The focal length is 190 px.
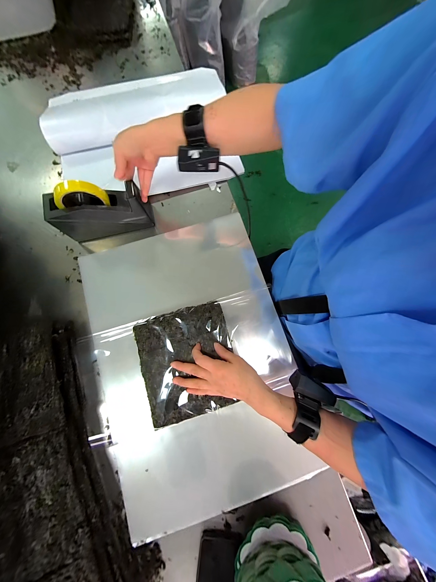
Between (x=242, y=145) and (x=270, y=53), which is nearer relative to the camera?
(x=242, y=145)

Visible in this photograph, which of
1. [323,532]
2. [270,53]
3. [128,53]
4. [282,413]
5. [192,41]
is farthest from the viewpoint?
[270,53]

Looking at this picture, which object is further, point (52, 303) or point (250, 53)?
point (250, 53)

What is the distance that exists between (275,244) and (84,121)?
956mm

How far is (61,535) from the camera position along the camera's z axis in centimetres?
31.3

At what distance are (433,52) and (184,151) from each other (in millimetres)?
271

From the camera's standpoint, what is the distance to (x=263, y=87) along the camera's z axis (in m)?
0.266

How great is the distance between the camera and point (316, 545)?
354 mm

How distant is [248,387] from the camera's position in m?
0.303

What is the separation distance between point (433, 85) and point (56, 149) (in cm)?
72.5

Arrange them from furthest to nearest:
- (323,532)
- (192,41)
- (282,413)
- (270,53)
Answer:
(270,53)
(192,41)
(323,532)
(282,413)

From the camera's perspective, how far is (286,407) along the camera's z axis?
0.294 metres

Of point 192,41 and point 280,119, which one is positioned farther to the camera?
point 192,41

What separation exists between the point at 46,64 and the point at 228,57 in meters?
1.094

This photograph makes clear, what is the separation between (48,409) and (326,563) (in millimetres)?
596

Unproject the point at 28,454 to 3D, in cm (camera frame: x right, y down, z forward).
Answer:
(-33.7, 29.1, 33.3)

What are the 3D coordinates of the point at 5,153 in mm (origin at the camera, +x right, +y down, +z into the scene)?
(-590, -381, 521)

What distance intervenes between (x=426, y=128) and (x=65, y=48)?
986 millimetres

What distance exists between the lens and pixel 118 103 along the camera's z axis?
488mm

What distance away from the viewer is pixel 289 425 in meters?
0.293

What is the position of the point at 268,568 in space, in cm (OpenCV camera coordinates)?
(7.5, 40.7, 27.6)

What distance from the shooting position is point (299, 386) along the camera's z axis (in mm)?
310

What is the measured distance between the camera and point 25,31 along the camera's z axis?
1.980 ft
